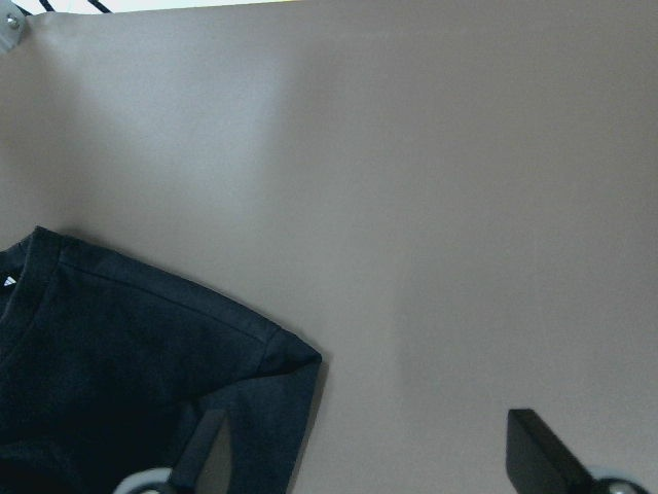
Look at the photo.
Seen from the camera, pixel (273, 307) lies at a depth of 26 cm.
Judging by eye, pixel (618, 452) is 22 cm from the camera.
The z-distance from the camera to pixel (432, 310) is 25 cm.
In this image, the depth of pixel (139, 62) is roughly 32 cm.
The distance of pixel (32, 457) from pixel (273, 307) is about 13 cm.
Measured from the camera, the closer of pixel (32, 457) and pixel (51, 281) is pixel (32, 457).
